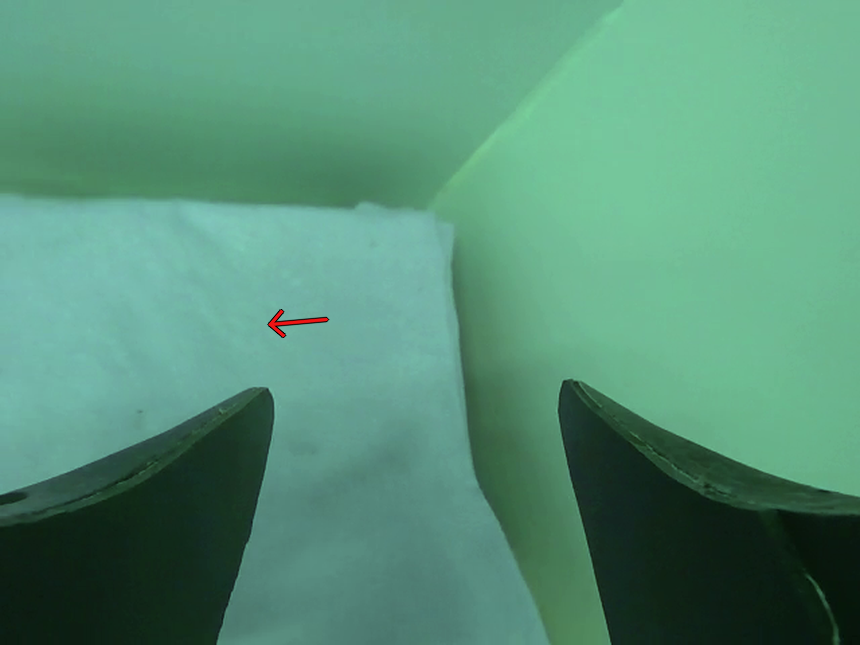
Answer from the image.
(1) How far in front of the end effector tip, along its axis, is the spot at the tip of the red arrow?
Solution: Estimated 0.075 metres.
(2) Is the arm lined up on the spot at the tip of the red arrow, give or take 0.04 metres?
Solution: No.
